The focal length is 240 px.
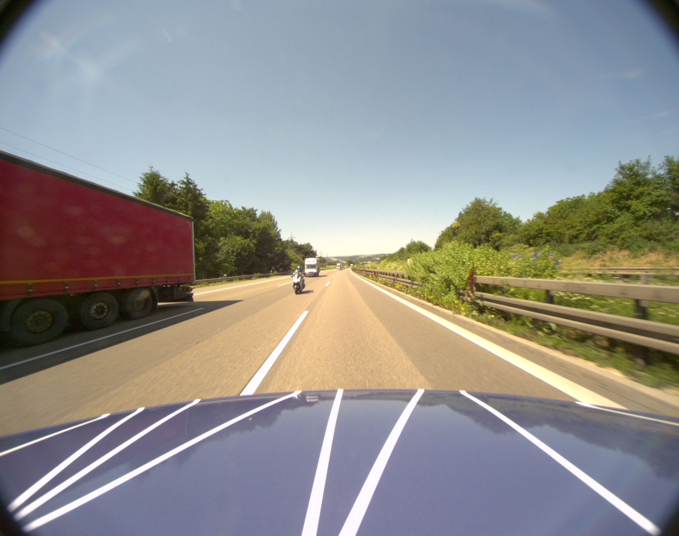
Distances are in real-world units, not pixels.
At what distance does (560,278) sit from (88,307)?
1234cm

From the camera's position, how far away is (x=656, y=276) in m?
4.07

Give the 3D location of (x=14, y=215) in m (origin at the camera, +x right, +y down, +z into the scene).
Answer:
(-6.63, -1.13, 4.85)

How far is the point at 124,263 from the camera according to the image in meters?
7.32

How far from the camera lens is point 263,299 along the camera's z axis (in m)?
13.0

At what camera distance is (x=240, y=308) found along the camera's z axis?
404 inches

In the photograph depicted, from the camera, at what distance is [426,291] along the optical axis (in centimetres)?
863

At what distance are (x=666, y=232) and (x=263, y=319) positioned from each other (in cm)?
3472

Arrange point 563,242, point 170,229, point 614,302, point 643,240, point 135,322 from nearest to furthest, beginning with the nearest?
point 614,302 → point 135,322 → point 170,229 → point 643,240 → point 563,242

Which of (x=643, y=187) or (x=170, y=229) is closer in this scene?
(x=170, y=229)

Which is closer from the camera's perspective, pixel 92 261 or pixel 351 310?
pixel 92 261

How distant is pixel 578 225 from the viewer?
1181 inches

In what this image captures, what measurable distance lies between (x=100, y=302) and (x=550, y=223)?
47.9 meters

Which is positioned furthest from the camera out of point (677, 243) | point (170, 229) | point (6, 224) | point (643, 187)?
point (643, 187)

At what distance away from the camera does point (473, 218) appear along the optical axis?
57004mm

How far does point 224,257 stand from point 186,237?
31.7 metres

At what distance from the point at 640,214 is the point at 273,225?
70.3 meters

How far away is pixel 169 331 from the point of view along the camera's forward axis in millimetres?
6617

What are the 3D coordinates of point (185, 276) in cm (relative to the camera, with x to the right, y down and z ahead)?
(-663, 25, 1019)

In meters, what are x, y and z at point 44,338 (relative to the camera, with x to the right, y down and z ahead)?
(-6.72, 1.54, 5.41)

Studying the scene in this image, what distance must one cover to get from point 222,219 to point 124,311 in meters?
43.7

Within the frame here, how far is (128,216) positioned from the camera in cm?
750

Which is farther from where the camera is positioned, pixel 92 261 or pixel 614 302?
pixel 92 261
